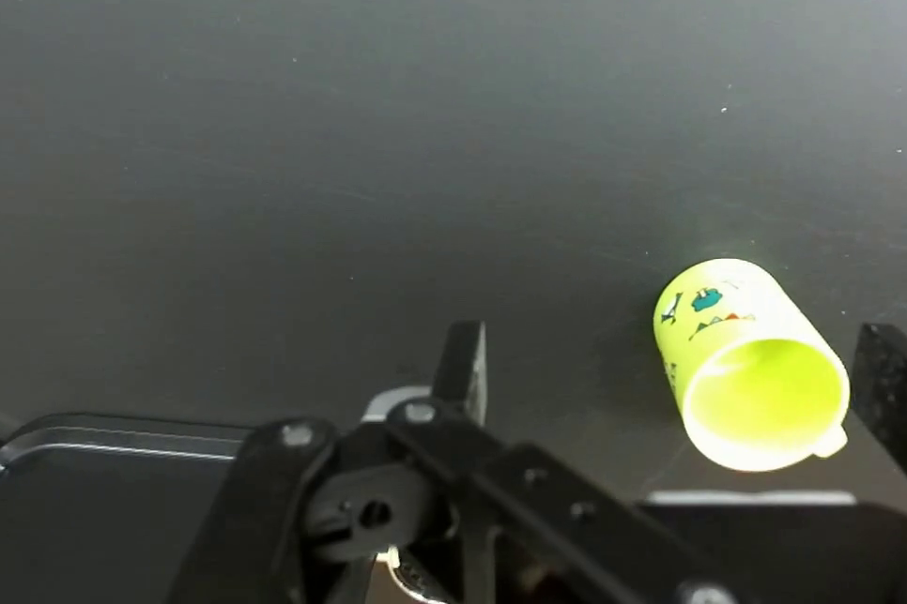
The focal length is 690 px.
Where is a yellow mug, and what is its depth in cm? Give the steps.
Pixel: (755, 370)
Opposite edges: (723, 259), (784, 466)
Apparent span = √((784 − 723)² + (466 − 259)²) = 216 px
Physical span ≈ 12.4 cm
Depth = focal length × physical span / apparent span = 690 × 12.4 / 216 = 39.6 cm
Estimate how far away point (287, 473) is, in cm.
9.9
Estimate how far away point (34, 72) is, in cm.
36.9
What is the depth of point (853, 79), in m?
0.385
